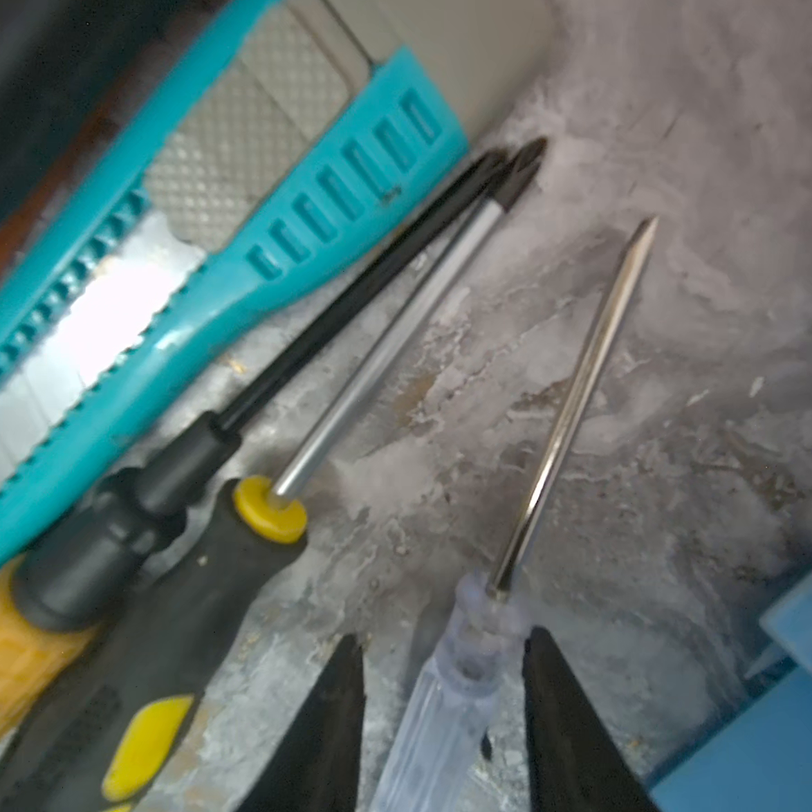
The black-and-yellow screwdriver at (101,733): nearer than 8.2cm to the end effector's fingertips?
Yes
Does the end effector have to travel left to line up with the teal utility knife?
Yes
Checking: how far is the teal utility knife from my camera right now?
6.3cm
Quick one: in the hand's frame, is the teal utility knife up or down from the tool line, and how far?
9.4cm up
